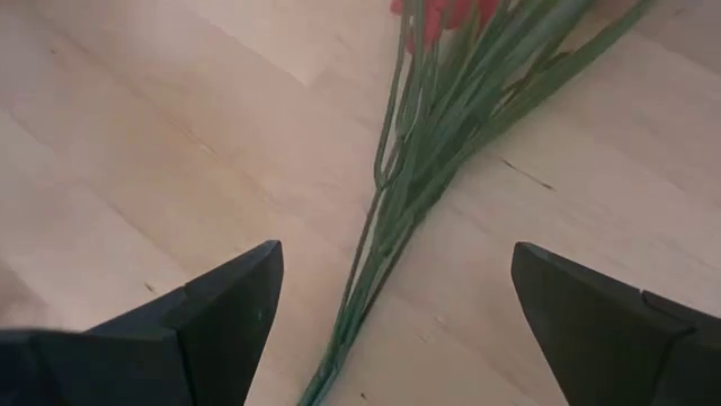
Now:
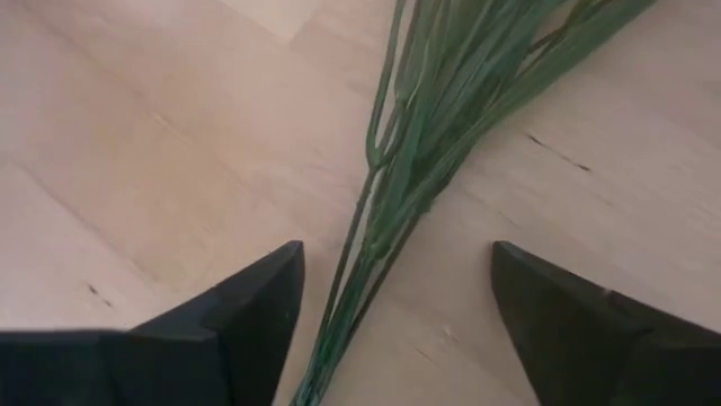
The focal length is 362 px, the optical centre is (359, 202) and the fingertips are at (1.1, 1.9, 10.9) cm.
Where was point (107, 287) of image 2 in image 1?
[160, 285]
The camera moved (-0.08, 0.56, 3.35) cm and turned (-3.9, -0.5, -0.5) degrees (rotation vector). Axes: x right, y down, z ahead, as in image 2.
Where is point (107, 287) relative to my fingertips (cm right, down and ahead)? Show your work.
Match in image 1: (160, 285)
Lens distortion: small
With the camera's turn undone = (160, 285) rotated by (3.9, 0.5, 0.5) degrees = (166, 257)
Parallax in x = 166 − 107 = 59 px
Pixels from centre = 166 − 359 = -193 px
Depth = (focal length × move right − pixels from centre × move ahead) / parallax = (362 × (-0.08) − (-193) × 3.35) / 59 = (-28.96 − (-646.55)) / 59 = 617.59 / 59 = 10.5 cm
Right of the camera = (x − centre x) × depth / focal length = (107 − 359) × 10.5 / 362 = -7.3 cm
Down from the camera = (y − centre y) × depth / focal length = (287 − 202) × 10.5 / 362 = 2.5 cm
Offset = (right, down, depth) − fingertips = (-7.3, 2.5, 10.5) − (1.1, 1.9, 10.9) = (-8.4, 0.6, -0.4) cm
Between the fingers? no
